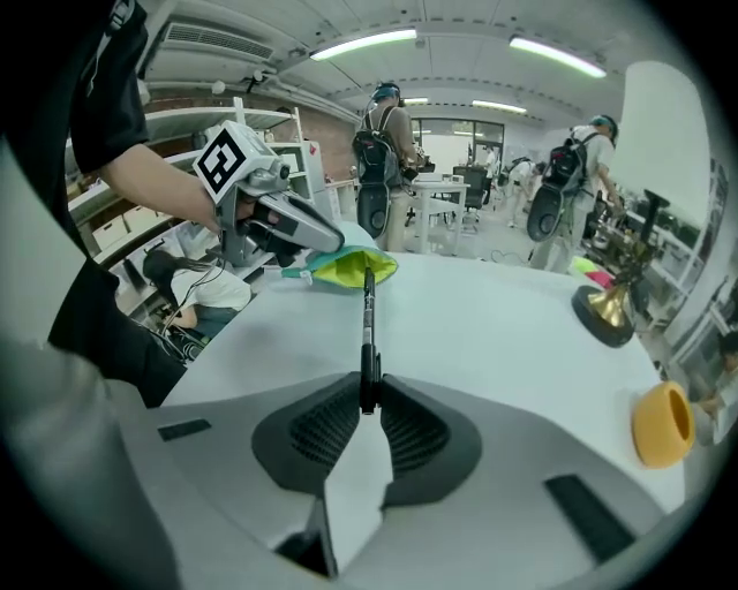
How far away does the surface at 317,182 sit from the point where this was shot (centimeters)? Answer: 258.2 cm
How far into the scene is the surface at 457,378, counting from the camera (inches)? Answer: 6.0 in
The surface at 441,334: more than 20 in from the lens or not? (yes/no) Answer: no
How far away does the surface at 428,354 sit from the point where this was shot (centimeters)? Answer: 17.9 cm
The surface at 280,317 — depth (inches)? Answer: 9.6 in
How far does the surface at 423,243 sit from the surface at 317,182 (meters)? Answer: 2.205 m
